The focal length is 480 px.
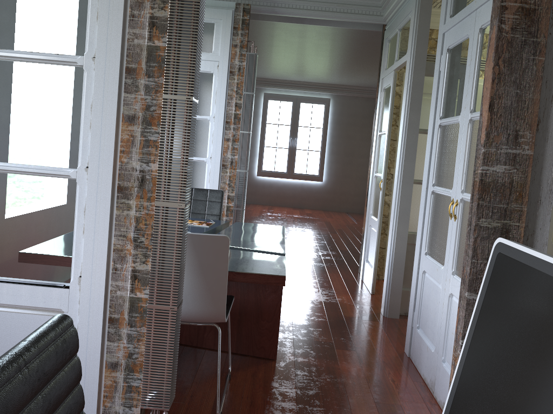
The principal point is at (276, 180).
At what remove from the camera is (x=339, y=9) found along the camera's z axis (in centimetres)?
508

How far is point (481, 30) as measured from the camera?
8.33 ft

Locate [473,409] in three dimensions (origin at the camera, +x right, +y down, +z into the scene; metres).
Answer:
(0.28, 0.33, 0.68)

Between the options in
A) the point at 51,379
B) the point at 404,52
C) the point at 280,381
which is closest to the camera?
the point at 51,379

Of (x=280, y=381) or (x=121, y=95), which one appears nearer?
(x=121, y=95)

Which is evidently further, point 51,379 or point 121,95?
point 121,95

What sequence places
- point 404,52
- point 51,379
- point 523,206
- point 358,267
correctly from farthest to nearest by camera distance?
1. point 358,267
2. point 404,52
3. point 523,206
4. point 51,379

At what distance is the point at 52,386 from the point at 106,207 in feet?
3.89

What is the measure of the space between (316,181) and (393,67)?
708cm

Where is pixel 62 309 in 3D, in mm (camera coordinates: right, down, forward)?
(-835, 503, 1865)

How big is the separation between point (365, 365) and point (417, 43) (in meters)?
2.52

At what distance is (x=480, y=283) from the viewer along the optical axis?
1.72 metres

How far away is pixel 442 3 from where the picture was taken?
10.4 feet

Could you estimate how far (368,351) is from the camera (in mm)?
3293

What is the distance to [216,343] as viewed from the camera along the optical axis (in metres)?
3.09

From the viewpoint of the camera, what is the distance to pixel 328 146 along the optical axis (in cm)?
1144

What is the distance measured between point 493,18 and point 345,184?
32.3ft

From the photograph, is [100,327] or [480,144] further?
[100,327]

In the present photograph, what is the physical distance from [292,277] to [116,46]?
371cm

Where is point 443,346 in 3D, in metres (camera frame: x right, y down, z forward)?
(0.93, 0.93, 2.66)

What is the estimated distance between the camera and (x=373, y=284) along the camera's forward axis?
468 centimetres

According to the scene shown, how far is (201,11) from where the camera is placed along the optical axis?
5.85 feet

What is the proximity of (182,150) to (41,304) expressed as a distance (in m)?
0.83
